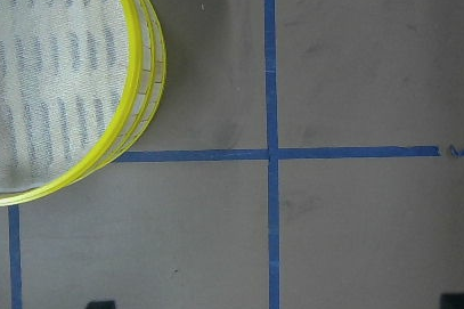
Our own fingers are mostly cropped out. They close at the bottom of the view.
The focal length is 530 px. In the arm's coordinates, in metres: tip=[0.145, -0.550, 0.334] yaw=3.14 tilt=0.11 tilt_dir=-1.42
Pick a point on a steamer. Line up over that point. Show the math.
Steamer: pixel (137, 11)
Going straight down, the gripper lands at: (255, 179)
Gap right in the picture ≈ -0.083 m
Gap up in the picture ≈ 0.134 m
Picture right, in the arm's axes = (cos(yaw), sin(yaw)) = (cos(3.14), sin(3.14)) = (-1.000, 0.002)
Picture up, in the arm's axes = (-sin(yaw), cos(yaw)) = (-0.002, -1.000)
Move = gap right · picture right + gap up · picture up = -0.083 · (-1.000, 0.002) + 0.134 · (-0.002, -1.000) = (0.083, -0.134) m
Goal = tip + move = (0.145, -0.550) + (0.083, -0.134) = (0.228, -0.684) m
Length of the move = √(0.083² + (-0.134)²) = 0.158 m
Lined up to begin with (within 0.02 m)? 0.158 ≥ 0.02, so no
